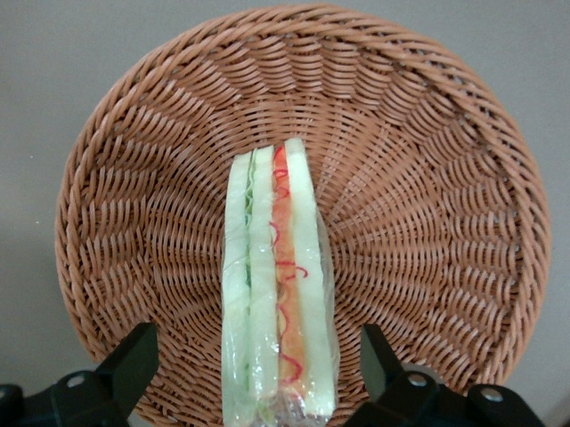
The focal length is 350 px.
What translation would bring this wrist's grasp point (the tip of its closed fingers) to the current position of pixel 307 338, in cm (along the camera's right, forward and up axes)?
(2.1, -1.3, 0.0)

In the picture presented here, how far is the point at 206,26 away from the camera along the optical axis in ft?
0.589

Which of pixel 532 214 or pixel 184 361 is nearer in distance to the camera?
pixel 532 214

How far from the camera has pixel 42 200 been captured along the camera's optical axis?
26.4 centimetres

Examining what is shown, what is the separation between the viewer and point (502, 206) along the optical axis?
0.196 metres

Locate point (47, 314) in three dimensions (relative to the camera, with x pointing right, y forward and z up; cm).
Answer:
(-19.8, 28.4, -8.0)

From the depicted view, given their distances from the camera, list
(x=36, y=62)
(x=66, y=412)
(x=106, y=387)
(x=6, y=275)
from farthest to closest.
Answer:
(x=6, y=275), (x=36, y=62), (x=106, y=387), (x=66, y=412)

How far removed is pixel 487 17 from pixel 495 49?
2.1 cm

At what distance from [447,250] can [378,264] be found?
0.049m

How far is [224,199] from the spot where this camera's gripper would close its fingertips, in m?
0.103

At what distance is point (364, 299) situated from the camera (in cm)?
24.9

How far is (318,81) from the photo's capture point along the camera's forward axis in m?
0.215

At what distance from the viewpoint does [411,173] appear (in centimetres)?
22.8

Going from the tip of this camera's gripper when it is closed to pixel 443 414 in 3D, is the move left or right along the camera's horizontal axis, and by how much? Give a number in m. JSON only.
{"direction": "right", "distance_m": 0.057}

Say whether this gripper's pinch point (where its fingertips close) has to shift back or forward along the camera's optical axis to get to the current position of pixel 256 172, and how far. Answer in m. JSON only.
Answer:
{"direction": "forward", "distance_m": 0.037}

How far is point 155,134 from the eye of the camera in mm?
217

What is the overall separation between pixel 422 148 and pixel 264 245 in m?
0.128

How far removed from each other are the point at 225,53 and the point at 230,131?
0.053 m

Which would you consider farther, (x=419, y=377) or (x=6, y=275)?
(x=6, y=275)

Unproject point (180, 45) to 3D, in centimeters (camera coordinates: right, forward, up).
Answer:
(-5.7, 18.3, 9.2)

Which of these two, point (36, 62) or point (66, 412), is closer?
point (66, 412)

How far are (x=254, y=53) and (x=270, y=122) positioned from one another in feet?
0.150

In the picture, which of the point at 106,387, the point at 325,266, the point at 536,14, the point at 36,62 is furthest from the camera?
the point at 36,62

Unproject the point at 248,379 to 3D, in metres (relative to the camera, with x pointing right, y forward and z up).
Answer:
(-0.016, 0.144, -0.067)

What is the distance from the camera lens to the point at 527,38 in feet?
0.730

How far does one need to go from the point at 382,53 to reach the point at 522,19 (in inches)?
4.59

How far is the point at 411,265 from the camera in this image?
0.786 ft
